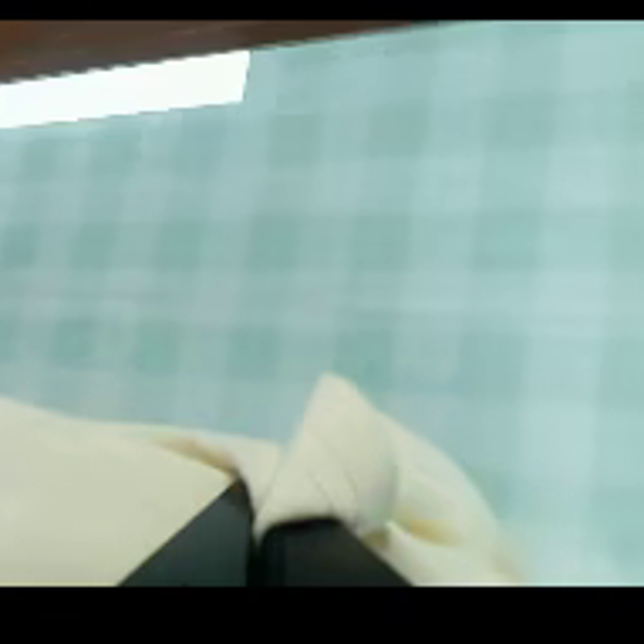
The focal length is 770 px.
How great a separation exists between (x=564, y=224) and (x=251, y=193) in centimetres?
21.7

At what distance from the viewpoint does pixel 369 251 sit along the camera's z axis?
0.522 metres

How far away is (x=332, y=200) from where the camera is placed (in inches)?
21.33

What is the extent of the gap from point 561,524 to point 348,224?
0.232 metres

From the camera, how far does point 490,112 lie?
0.522 m

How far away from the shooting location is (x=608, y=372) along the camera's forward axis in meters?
0.450

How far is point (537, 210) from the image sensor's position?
19.37 inches

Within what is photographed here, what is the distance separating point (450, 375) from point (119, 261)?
0.272 metres

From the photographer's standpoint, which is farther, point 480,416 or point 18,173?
point 18,173

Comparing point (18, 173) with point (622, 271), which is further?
point (18, 173)

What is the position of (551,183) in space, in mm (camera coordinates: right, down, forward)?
(140, -85, 494)

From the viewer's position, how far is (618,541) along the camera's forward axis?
421 mm

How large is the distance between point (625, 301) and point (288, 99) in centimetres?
27.8

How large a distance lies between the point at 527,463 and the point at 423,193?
0.615 ft

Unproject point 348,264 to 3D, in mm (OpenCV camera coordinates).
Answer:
(18, -38, 524)

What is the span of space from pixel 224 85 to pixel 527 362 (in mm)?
319

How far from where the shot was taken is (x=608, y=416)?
0.442 m

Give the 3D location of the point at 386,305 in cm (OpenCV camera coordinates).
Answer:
(4.1, -1.1, 50.6)

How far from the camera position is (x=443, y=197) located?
20.29 inches

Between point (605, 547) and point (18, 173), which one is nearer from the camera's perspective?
point (605, 547)

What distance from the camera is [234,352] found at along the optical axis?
0.532 m
